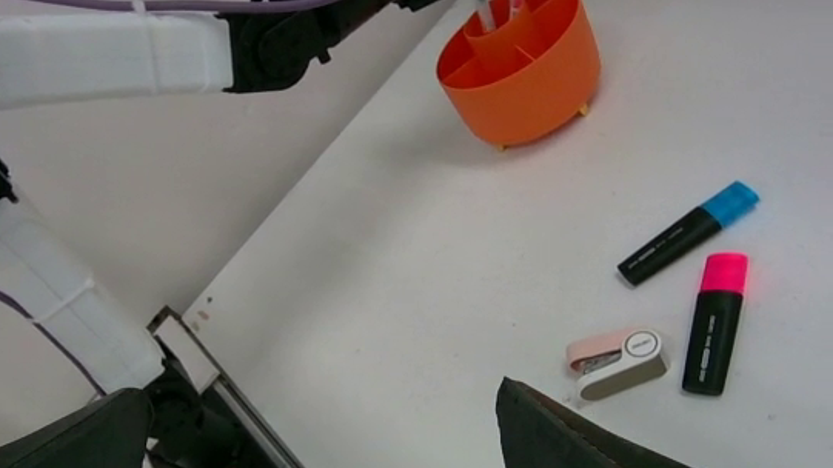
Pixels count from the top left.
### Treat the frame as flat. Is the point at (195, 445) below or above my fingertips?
below

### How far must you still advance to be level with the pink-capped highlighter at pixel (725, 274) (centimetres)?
20.6

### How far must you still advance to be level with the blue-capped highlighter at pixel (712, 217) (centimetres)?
26.0

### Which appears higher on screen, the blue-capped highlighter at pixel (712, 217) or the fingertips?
the blue-capped highlighter at pixel (712, 217)

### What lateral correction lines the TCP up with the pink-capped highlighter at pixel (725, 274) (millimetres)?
269 right

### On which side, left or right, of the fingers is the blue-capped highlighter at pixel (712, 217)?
right

